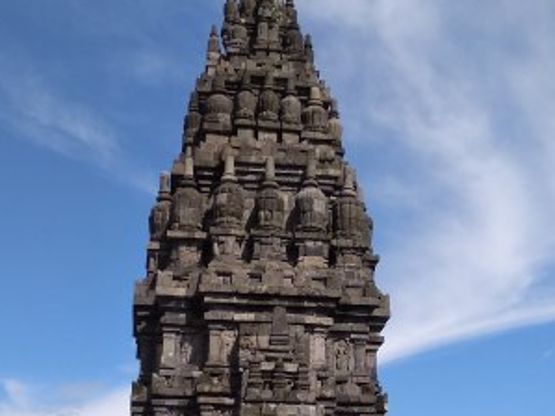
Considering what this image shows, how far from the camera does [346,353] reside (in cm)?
3593

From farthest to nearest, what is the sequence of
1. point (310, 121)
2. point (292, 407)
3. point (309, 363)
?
1. point (310, 121)
2. point (309, 363)
3. point (292, 407)

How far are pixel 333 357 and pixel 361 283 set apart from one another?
10.6 ft

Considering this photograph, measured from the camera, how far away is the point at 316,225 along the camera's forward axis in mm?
37174

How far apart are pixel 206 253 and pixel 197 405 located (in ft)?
21.7

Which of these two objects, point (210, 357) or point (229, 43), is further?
point (229, 43)

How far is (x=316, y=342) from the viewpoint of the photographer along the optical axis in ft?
115

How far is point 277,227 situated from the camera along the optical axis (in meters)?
37.0

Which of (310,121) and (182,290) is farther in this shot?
(310,121)

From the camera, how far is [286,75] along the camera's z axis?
140 feet

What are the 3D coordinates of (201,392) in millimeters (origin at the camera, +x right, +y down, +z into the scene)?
(-2544, 6167, 32876)

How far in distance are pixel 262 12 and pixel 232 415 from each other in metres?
21.2

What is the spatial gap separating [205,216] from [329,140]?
6.77m

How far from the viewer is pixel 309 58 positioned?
148ft

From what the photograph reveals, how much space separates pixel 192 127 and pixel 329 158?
5959 millimetres

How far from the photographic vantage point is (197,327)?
3512 cm

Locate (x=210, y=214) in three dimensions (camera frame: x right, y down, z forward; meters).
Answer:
(-2.53, 0.26, 37.65)

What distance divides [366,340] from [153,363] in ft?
25.8

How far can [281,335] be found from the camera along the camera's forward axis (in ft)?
112

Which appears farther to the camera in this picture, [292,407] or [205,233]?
[205,233]

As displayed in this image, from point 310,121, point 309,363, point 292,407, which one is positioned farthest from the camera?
point 310,121

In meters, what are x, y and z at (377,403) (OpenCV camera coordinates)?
(3.55, 6.95, 34.97)

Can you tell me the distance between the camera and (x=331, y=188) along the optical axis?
40.1 meters
